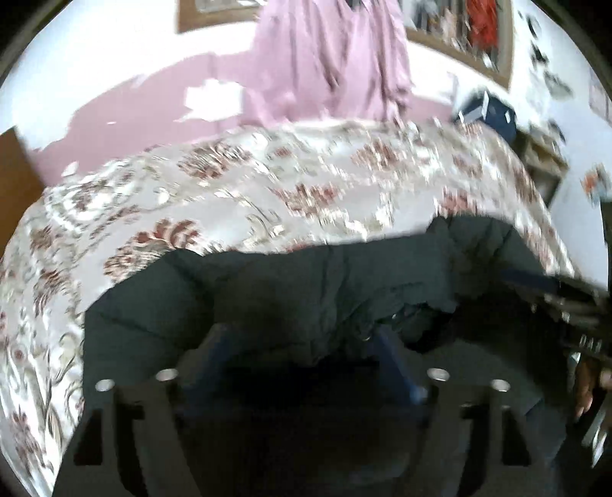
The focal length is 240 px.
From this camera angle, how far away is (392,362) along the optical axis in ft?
0.259

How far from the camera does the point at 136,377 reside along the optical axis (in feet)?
0.410

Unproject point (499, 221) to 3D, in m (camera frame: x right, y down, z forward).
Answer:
(0.282, -0.064, 0.246)

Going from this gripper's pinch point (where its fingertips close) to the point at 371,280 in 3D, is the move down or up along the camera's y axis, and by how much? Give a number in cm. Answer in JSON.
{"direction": "up", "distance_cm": 2.5}

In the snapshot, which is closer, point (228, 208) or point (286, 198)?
point (228, 208)

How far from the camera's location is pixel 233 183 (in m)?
0.421

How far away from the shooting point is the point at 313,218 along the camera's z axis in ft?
1.079

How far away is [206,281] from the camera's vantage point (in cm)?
18.6

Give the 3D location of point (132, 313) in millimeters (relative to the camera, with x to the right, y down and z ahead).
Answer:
(-143, 40, 159)

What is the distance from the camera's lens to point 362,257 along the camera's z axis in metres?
0.184

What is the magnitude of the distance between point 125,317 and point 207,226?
17.7cm

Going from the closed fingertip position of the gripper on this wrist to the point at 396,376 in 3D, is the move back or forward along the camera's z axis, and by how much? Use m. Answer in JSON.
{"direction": "back", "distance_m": 0.057}

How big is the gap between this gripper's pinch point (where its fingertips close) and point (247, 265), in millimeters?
75

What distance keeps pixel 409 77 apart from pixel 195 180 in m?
0.921

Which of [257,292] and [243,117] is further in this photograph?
[243,117]

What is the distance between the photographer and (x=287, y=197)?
0.433 meters

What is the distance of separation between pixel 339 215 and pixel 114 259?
0.327 meters

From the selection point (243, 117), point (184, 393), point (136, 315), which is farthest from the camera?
point (243, 117)

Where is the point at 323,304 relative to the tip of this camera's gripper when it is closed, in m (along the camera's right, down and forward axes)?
(0.015, -0.009, 0.029)

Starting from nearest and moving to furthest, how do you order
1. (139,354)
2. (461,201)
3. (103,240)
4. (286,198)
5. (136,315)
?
(139,354) → (136,315) → (103,240) → (461,201) → (286,198)

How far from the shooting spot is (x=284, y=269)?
6.98 inches

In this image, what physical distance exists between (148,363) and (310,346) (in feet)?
0.390

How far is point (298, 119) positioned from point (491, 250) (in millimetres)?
815

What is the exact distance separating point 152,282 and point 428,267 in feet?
0.804

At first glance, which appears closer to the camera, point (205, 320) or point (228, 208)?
point (205, 320)

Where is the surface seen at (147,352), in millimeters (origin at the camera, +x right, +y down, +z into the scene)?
(-115, 64, 140)

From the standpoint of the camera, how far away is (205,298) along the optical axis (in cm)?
18.0
